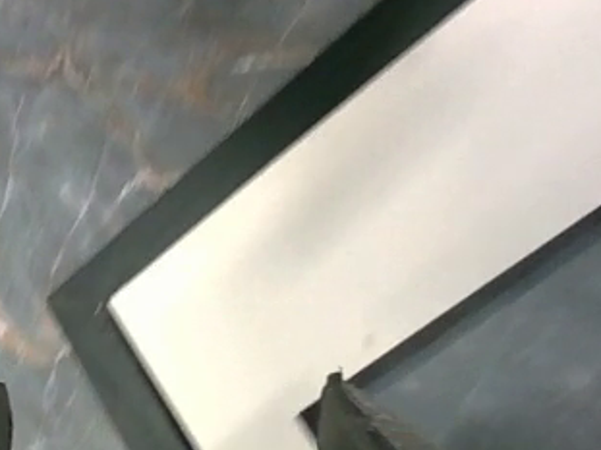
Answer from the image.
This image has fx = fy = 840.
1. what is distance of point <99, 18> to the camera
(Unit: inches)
9.5 inches
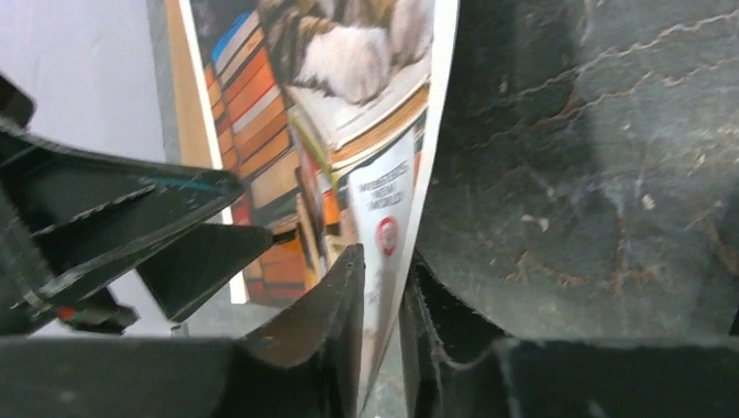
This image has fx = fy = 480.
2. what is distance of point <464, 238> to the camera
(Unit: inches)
6.5 inches
